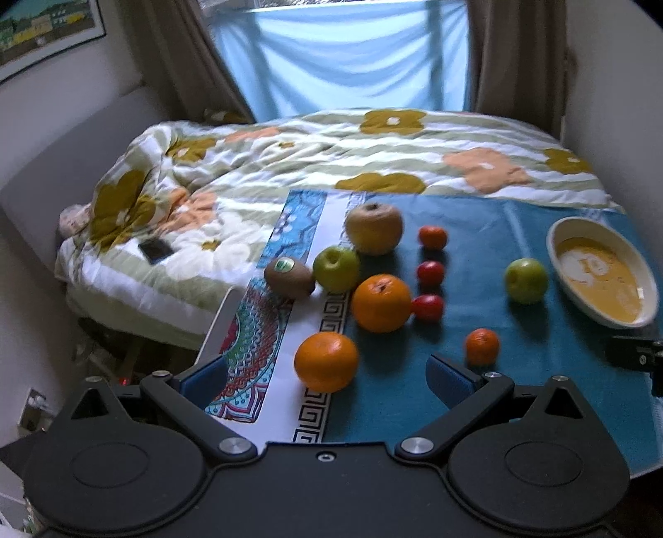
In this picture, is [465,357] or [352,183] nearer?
[465,357]

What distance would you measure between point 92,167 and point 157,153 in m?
0.381

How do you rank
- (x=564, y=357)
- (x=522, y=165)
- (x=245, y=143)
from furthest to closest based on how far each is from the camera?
1. (x=245, y=143)
2. (x=522, y=165)
3. (x=564, y=357)

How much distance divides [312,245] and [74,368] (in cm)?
111.7

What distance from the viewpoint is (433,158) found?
893mm

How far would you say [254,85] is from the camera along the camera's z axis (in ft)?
4.666

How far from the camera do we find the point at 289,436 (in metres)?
0.254

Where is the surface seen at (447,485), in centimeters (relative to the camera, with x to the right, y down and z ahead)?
(2.4, 3.9, 4.8)

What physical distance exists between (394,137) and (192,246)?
79.8cm

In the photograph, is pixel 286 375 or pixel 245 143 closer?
pixel 286 375

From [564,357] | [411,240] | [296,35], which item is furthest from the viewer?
[296,35]

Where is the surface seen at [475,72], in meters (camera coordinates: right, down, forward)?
(0.733, -1.058, 1.114)

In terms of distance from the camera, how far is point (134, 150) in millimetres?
811

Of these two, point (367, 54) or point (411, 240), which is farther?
point (367, 54)

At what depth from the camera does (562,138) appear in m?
1.085

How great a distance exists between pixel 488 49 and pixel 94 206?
1.741 metres

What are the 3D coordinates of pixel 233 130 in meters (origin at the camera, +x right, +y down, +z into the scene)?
(-0.416, -0.707, 1.222)

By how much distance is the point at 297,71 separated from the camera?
1347mm

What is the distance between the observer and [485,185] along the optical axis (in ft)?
2.574

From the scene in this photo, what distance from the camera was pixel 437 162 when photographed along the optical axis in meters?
0.870

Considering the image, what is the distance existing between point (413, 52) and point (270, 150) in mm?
956

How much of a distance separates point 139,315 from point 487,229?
0.792 meters

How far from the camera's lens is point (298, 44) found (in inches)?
48.17
